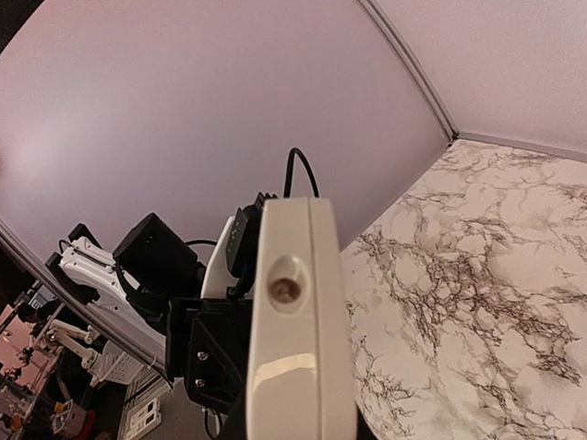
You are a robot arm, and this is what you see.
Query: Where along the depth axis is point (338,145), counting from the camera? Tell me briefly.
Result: Roughly 28.4 in from the viewpoint.
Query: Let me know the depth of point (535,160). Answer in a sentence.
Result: It's about 18.6 in away.
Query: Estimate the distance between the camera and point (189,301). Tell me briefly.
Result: 8.0 in or so.
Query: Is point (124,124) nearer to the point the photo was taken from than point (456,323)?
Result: no
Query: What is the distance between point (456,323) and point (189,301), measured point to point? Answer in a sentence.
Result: That's roughly 14.4 in.
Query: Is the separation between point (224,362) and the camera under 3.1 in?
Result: no
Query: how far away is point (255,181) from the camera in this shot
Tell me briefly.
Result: Roughly 27.4 in from the viewpoint.
